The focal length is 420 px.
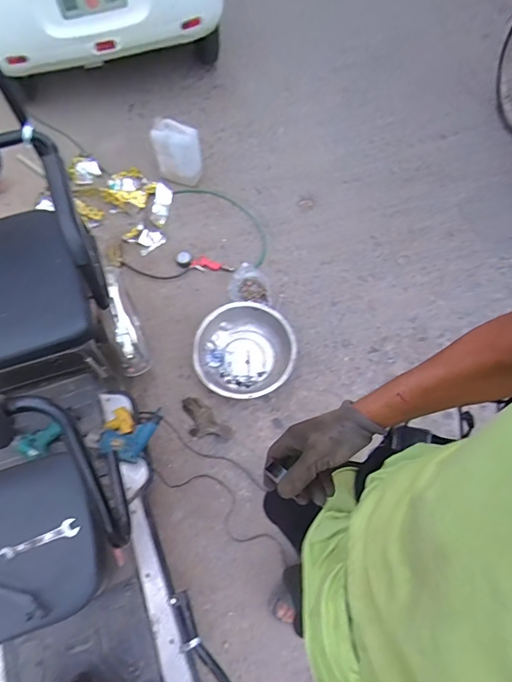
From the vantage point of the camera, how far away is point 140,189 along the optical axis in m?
1.990

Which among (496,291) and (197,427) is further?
(496,291)

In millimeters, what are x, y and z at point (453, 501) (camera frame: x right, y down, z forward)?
(132, 109, 285)

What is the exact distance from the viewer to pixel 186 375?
62.34 inches

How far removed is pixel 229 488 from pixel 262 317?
2.147 feet

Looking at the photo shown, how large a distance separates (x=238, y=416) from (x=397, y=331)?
0.758 m

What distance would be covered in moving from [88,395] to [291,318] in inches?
33.01

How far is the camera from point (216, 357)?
163.7 centimetres

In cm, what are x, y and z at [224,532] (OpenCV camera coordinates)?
(-10.7, 64.3, 135.9)

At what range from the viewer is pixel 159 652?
42.17 inches

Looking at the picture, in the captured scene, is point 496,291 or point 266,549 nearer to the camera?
point 266,549

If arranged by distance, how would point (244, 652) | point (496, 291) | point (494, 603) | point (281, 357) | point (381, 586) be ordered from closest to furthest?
point (494, 603) < point (381, 586) < point (244, 652) < point (281, 357) < point (496, 291)

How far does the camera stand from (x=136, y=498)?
1.221m

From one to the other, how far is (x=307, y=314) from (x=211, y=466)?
28.55 inches

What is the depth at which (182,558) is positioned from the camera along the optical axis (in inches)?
52.74

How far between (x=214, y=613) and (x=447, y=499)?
1.276 metres

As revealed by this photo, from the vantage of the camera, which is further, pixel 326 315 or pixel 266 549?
pixel 326 315

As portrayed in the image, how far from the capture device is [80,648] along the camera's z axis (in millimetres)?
1063

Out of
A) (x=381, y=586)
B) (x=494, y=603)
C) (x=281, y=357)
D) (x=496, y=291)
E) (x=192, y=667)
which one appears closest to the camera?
(x=494, y=603)

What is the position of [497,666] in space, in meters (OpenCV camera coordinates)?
(0.126, 0.171, 0.218)

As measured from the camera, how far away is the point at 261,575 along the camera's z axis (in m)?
1.331

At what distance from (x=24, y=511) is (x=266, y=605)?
0.855m

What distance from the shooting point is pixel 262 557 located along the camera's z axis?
1.345 meters
